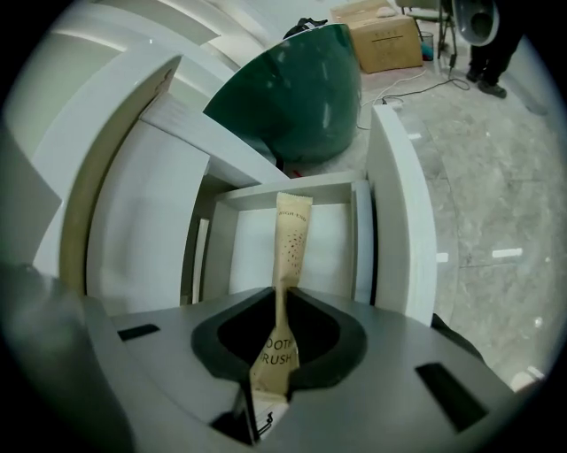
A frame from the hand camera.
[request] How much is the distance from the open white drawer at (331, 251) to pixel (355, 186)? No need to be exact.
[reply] 90 mm.
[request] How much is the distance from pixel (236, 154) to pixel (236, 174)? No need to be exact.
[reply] 28 mm.
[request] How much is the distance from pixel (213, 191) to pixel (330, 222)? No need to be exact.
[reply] 207 mm.
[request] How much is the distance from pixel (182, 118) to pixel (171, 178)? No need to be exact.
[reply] 72 mm.
